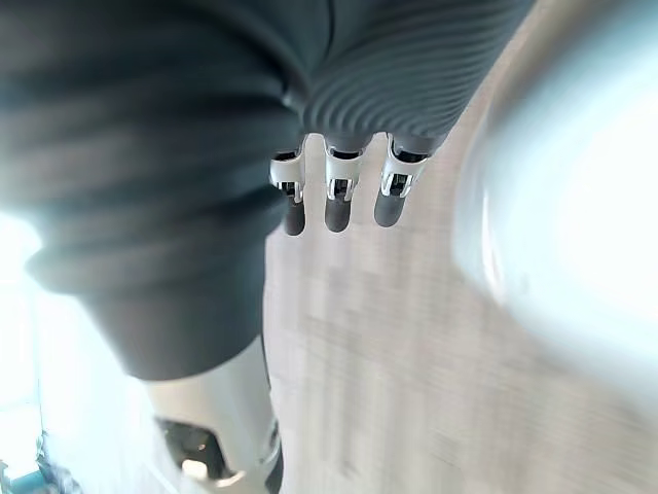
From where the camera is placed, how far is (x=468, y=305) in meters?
0.572

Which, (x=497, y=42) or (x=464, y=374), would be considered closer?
(x=497, y=42)

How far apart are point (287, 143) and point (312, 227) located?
75.6 centimetres

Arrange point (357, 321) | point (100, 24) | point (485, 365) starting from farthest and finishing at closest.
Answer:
point (357, 321) > point (485, 365) > point (100, 24)

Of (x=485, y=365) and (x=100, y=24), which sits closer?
(x=100, y=24)

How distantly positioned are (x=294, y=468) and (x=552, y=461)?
2.186 ft

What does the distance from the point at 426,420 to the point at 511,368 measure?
21.1 centimetres

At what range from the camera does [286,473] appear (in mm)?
927

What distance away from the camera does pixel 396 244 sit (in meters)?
0.659

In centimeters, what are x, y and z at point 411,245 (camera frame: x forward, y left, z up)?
(63.7, -18.5, 3.0)

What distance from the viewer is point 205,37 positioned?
0.039 metres

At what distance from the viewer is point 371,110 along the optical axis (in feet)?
0.238

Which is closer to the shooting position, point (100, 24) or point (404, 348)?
point (100, 24)

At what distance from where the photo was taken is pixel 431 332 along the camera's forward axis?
621mm

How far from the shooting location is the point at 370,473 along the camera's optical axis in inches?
29.05

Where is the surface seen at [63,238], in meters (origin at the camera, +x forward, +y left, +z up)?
(0.044, 0.037, 0.003)

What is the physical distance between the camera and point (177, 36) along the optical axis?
3.7 centimetres

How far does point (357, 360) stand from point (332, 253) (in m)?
0.264

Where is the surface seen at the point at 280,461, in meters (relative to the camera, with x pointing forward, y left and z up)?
(0.081, 0.011, -0.053)

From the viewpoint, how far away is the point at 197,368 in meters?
0.054

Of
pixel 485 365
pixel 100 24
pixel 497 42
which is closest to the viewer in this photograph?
pixel 100 24

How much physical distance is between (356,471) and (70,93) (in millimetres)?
915

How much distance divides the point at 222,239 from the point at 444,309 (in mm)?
614
